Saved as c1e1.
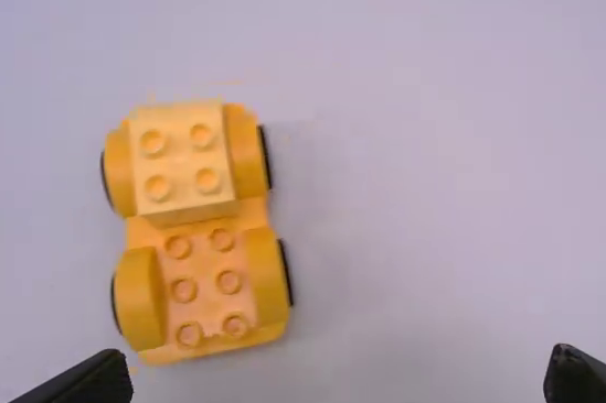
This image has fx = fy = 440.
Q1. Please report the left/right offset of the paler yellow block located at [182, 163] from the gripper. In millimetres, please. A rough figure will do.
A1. My estimate is 52 mm left.

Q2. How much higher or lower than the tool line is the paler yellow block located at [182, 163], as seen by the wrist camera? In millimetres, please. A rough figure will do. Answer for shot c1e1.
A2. 24 mm up in the tool frame.

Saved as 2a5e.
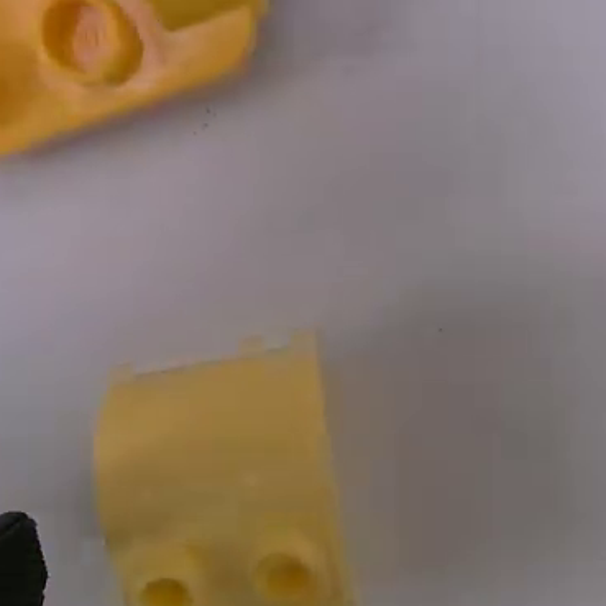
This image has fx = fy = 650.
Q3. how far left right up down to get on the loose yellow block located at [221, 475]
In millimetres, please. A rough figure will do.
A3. Just 17 mm left and 17 mm up.

